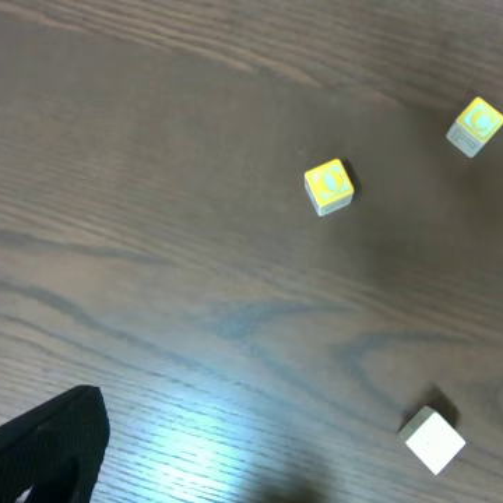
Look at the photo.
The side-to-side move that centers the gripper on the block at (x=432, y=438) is 8 centimetres right.
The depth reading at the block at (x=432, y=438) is 31 centimetres.
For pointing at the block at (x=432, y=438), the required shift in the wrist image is down.
